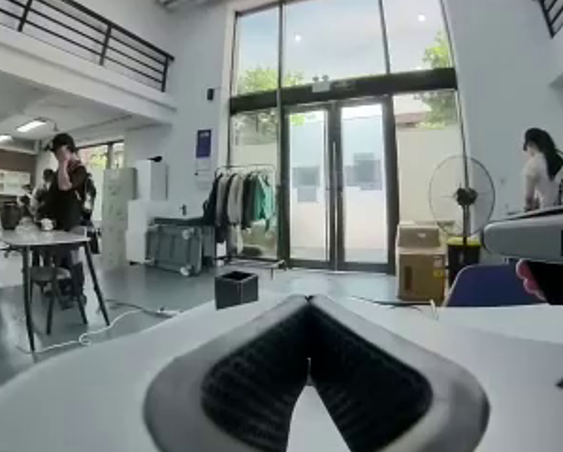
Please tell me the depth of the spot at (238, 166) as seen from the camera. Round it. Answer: 4.7 m
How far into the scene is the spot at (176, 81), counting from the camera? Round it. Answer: 4.7 m
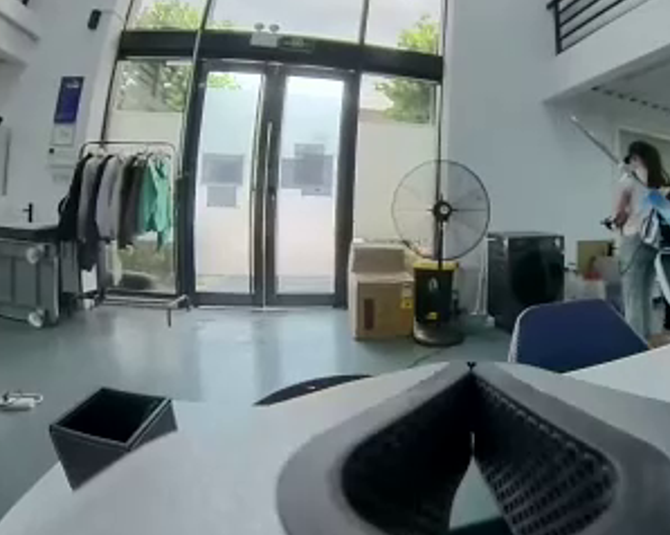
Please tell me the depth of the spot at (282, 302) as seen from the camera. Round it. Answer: 3.8 m
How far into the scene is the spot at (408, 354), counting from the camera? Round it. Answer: 2.6 m
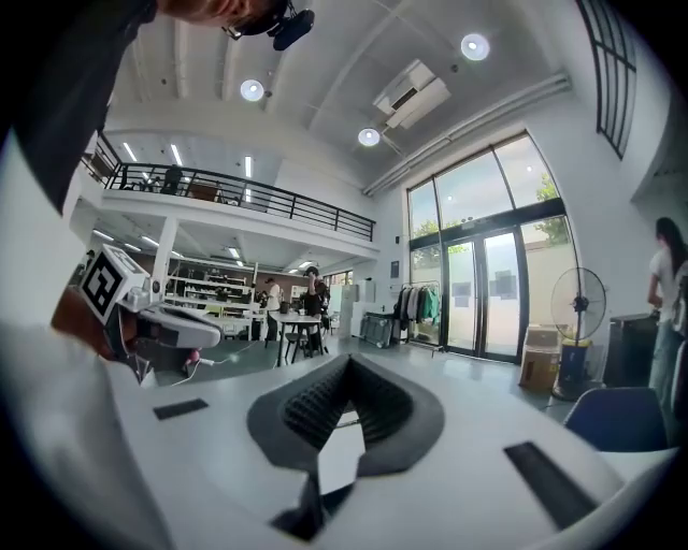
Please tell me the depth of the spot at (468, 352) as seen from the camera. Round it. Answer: 2.7 m
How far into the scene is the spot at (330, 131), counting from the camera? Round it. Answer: 4.1 m
